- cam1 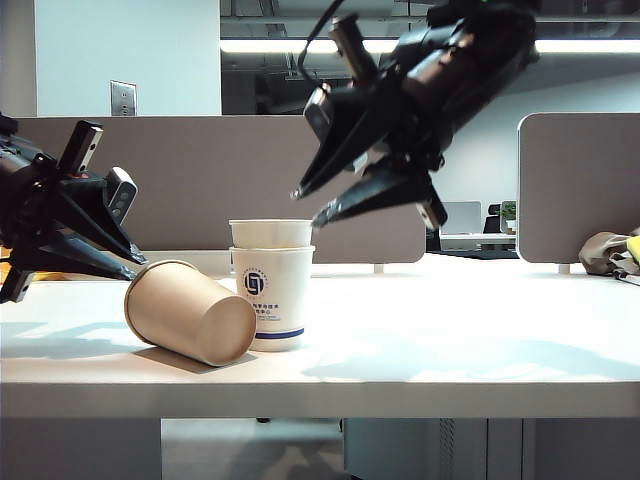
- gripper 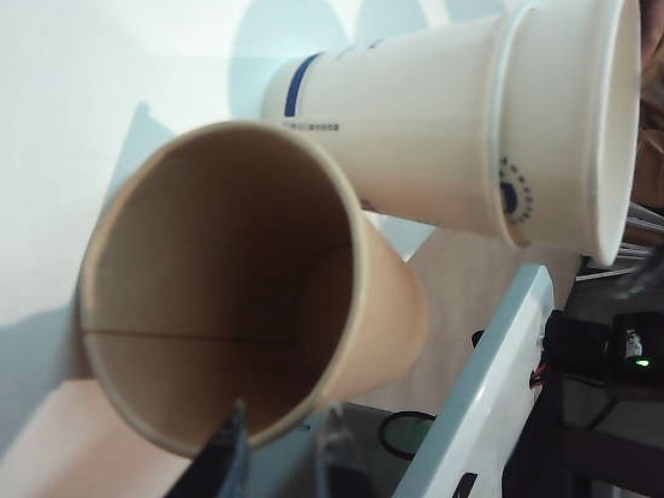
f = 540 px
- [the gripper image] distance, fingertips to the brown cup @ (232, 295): 85 mm.
